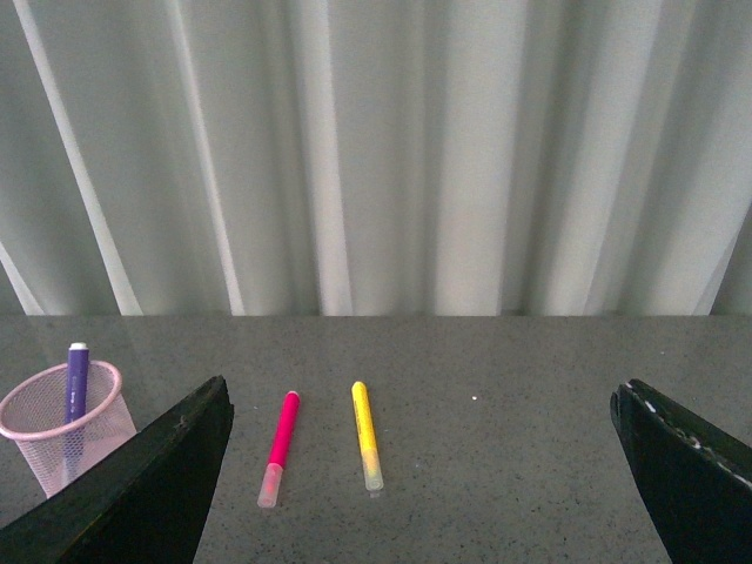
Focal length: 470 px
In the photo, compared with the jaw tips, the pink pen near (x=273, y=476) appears lower.
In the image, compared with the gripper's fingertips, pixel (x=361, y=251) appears higher.
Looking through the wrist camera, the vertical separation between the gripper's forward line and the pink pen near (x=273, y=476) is 28 centimetres down.
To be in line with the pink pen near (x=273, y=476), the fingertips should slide 10 centimetres left.
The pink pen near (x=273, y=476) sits 41 centimetres from the camera.
